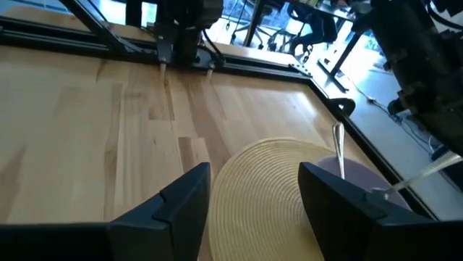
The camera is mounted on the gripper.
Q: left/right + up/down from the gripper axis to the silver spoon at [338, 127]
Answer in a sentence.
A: Aligning the claw with the silver spoon at [338, 127] in the end effector's frame takes 14.4 centimeters right and 6.5 centimeters down.
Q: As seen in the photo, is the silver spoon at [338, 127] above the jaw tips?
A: Yes.
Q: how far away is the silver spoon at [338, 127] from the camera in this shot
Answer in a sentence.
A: The distance between the lens and the silver spoon at [338, 127] is 35.6 centimeters.
